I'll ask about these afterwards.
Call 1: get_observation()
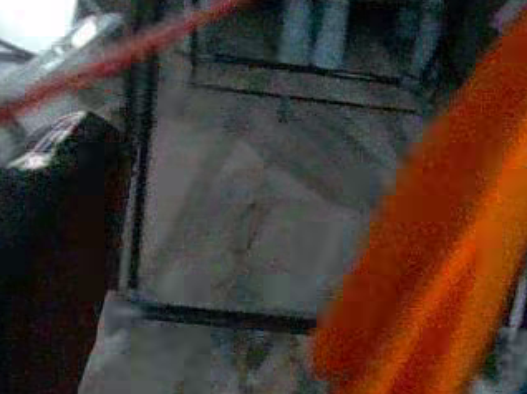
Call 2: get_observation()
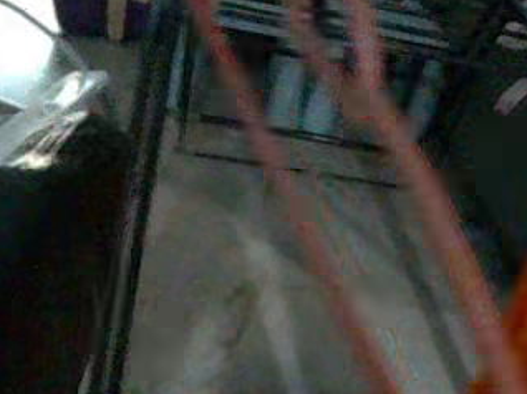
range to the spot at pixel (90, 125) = 9.2 cm
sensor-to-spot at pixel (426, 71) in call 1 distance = 145.1 cm
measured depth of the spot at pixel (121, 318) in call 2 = 80.0 cm
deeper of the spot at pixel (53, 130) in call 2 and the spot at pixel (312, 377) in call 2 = the spot at pixel (312, 377) in call 2
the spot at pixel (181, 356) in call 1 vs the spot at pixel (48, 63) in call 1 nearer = the spot at pixel (181, 356) in call 1
